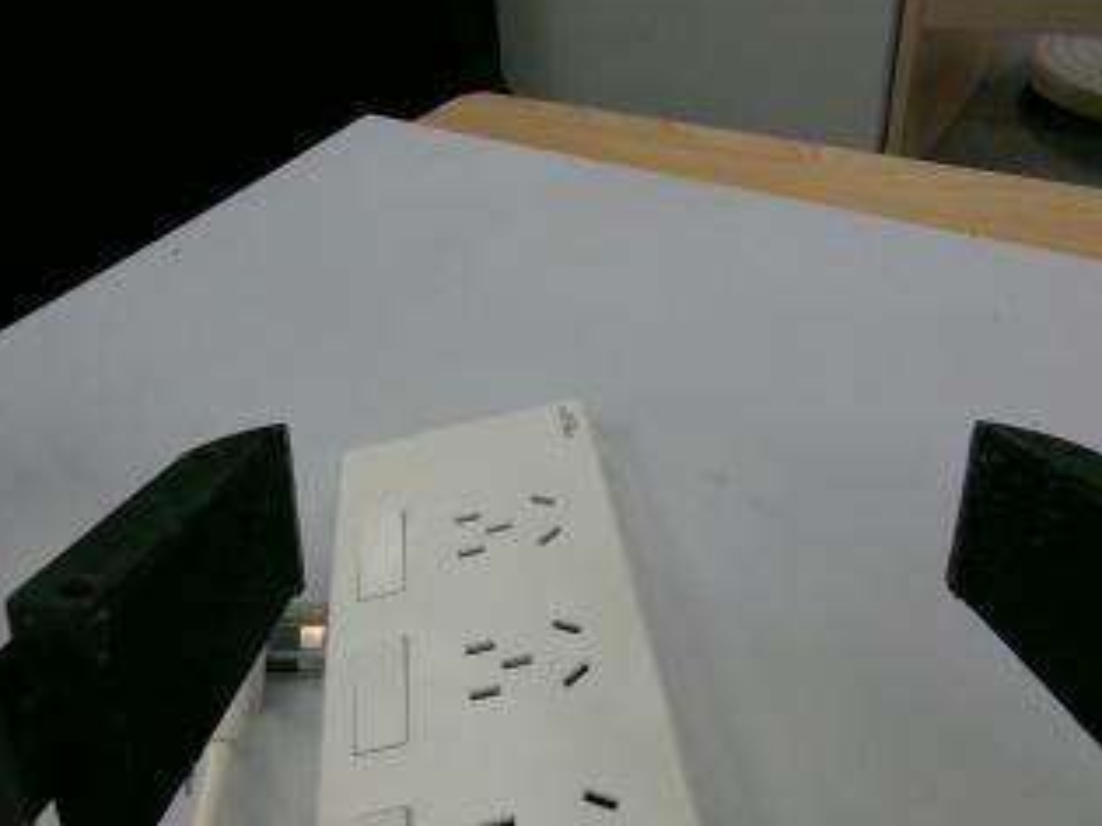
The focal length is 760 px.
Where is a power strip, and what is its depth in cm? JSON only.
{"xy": [495, 708], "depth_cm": 18.4}
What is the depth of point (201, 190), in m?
1.01
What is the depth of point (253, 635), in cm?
8.5
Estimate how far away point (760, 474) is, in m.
0.25
